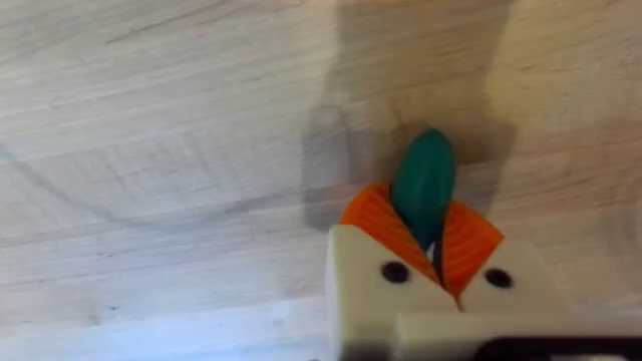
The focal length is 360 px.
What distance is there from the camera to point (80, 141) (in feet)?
0.587

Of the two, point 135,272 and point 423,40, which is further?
point 135,272

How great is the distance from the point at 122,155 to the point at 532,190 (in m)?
0.219

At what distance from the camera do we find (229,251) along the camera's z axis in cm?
22.6

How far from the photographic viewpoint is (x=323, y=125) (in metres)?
0.177

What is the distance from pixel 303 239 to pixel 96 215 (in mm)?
118

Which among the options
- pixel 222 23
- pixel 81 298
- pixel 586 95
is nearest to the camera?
pixel 222 23

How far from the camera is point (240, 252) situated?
0.226 meters

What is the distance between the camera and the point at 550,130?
0.181 metres

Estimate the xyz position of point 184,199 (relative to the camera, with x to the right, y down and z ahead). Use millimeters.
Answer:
(-74, 8, 201)

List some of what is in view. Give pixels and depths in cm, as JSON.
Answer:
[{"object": "vegetable", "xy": [423, 181], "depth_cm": 17.7}]

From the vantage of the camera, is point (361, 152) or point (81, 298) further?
point (81, 298)

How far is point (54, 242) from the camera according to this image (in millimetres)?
218

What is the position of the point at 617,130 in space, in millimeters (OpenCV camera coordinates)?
(149, -27, 182)

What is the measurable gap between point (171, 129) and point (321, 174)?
0.078 meters

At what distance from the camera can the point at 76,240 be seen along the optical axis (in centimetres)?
21.7

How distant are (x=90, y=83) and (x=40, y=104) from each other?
28 millimetres

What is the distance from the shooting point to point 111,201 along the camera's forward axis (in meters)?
0.201
